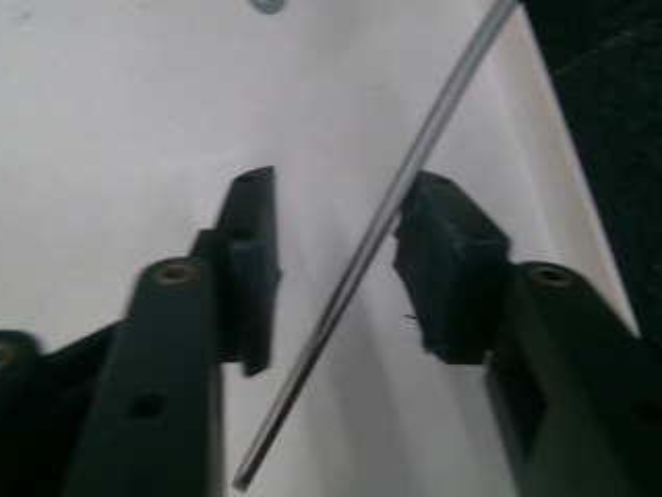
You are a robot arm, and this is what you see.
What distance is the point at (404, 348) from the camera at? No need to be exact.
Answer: 0.15 m
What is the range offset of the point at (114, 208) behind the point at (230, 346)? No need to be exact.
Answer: 0.07 m
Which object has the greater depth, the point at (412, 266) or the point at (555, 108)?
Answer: the point at (555, 108)
